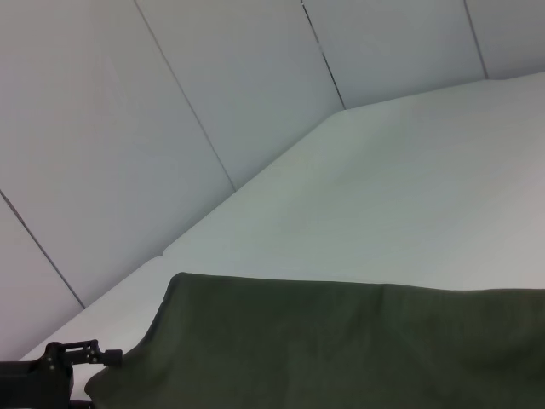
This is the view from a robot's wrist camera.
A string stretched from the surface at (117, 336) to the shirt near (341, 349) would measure 0.40 meters.
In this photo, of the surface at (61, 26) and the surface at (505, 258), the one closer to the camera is the surface at (505, 258).
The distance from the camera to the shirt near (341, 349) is 0.50 meters.
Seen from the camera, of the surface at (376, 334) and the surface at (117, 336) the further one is the surface at (117, 336).
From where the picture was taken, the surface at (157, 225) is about 1.02 meters away.
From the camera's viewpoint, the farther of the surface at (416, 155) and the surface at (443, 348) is the surface at (416, 155).
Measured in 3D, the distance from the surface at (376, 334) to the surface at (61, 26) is 0.73 meters.
